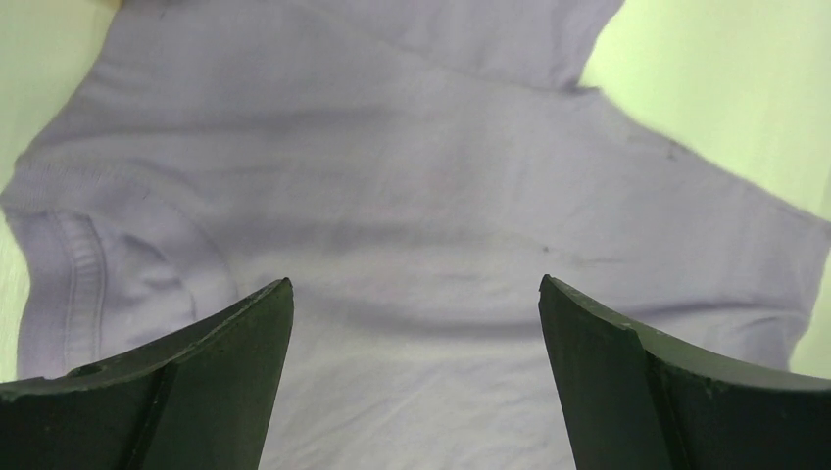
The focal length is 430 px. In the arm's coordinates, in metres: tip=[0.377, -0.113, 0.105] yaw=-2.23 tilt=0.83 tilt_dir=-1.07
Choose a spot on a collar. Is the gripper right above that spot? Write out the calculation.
Collar: pixel (88, 284)
Going straight down, the gripper lands at: (348, 248)
Offset right in the picture: about -0.119 m
Offset up in the picture: about -0.007 m
Picture right, in the arm's axes = (cos(yaw), sin(yaw)) = (cos(-2.23), sin(-2.23)) = (-0.612, -0.790)
Picture up, in the arm's axes = (-sin(yaw), cos(yaw)) = (0.790, -0.612)
Move = offset right * picture right + offset up * picture up = -0.119 * (-0.612, -0.790) + (-0.007) * (0.790, -0.612) = (0.067, 0.098) m
Goal = tip + move = (0.377, -0.113) + (0.067, 0.098) = (0.444, -0.015) m
Length of the move = sqrt(0.067^2 + 0.098^2) = 0.119 m
Lined up (within 0.02 m)? 0.119 >= 0.02, so no
